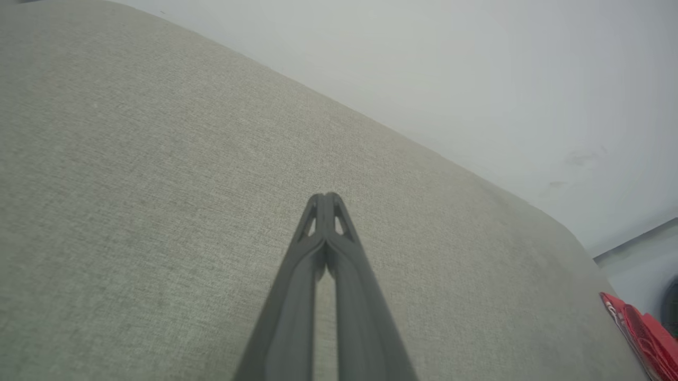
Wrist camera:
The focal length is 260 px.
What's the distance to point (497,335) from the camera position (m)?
0.251 meters
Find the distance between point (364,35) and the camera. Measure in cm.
55.1 centimeters
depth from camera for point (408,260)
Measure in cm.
26.2 centimeters
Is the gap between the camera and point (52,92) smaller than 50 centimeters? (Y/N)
Y
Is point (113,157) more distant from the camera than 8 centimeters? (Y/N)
Y
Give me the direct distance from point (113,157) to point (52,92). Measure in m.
0.092 meters
